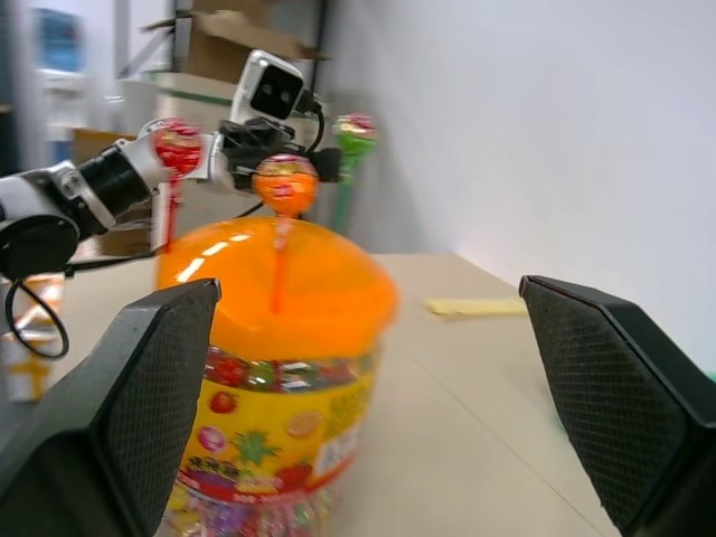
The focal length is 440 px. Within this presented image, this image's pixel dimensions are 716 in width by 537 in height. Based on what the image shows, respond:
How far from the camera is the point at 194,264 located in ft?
0.728

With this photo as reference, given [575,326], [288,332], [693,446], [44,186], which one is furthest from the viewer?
[44,186]

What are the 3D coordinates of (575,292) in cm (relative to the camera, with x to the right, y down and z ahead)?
(4.2, 0.5, 8.3)

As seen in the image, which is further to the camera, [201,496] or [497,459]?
[497,459]

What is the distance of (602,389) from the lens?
0.234 ft

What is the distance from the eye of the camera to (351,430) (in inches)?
10.01

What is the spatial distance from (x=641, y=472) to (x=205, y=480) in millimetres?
227

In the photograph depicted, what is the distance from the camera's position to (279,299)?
205 mm

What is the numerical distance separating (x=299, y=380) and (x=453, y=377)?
0.350 metres

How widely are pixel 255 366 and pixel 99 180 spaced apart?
25.0 centimetres

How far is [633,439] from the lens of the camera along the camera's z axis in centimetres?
6.4

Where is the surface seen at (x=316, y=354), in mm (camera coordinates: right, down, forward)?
(-17, 42, 214)

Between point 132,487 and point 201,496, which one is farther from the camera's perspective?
point 201,496

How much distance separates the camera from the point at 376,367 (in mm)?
251

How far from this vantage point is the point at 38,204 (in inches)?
13.14

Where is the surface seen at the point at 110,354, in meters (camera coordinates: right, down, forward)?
(-0.036, 0.013, 0.064)

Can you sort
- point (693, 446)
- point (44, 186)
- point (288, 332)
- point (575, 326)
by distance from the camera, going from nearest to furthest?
point (693, 446) → point (575, 326) → point (288, 332) → point (44, 186)

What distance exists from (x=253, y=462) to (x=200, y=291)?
0.169 m

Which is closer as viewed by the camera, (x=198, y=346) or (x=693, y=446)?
(x=693, y=446)

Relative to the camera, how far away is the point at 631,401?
0.065 m

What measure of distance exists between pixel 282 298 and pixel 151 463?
142 millimetres

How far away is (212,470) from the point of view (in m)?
0.231

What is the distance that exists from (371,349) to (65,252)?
274 millimetres
